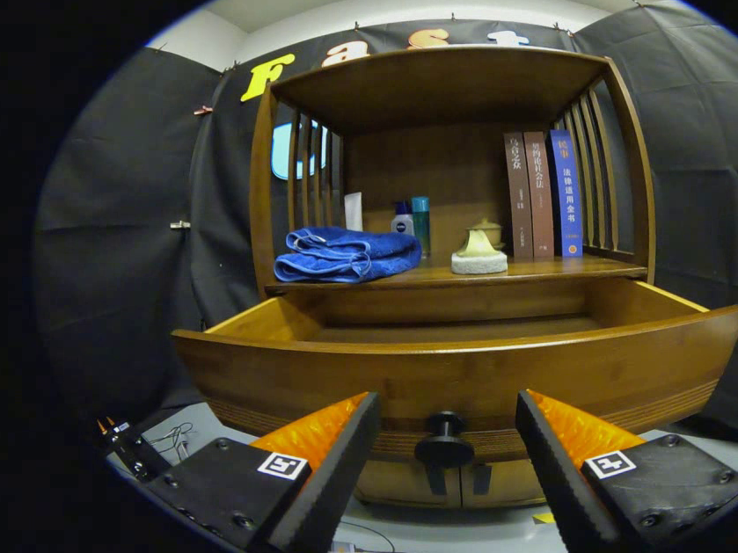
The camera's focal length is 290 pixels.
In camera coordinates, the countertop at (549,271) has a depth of 301 millimeters.
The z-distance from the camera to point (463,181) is 612 millimeters.
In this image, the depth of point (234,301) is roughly 1251 millimeters.
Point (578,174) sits 408 millimeters from the camera.
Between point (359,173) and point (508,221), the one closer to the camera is point (508,221).
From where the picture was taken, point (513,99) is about 420 millimeters away.
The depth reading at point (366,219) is 705 millimeters.
